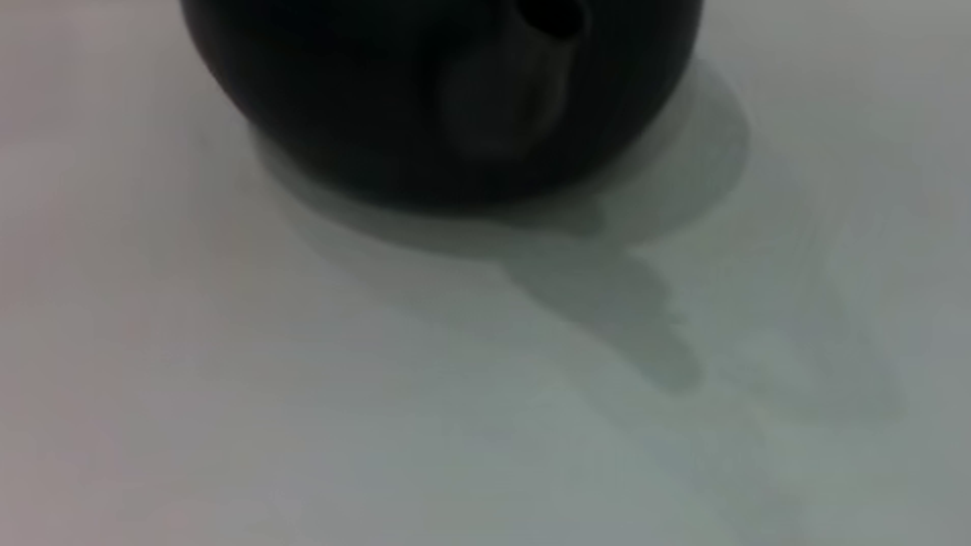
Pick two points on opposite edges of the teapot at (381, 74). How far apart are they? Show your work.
True span ≈ 11.2 cm
Edges: (212, 74), (680, 74)
Span in the image = 680 - 212 = 468 px
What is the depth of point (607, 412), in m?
0.28
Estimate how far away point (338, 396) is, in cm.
27.3
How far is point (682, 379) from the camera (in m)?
0.29
